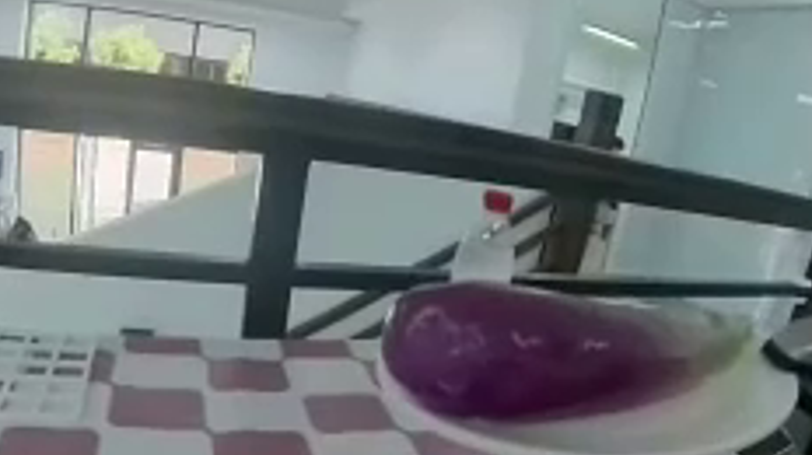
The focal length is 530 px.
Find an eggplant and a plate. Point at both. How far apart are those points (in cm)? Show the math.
Eggplant: pixel (470, 348), depth ≈ 14.7 cm
Plate: pixel (743, 404), depth ≈ 16.6 cm
Offset in the image plane ≈ 10.7 cm
Depth offset = 16.6 − 14.7 = 1.9 cm
Straight-line distance = √(offset in the image plane² + depth offset²) = √(10.7² + 1.9²) = 10.9 cm
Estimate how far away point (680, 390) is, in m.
0.170
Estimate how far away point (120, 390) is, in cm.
45.9
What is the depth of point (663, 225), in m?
4.188
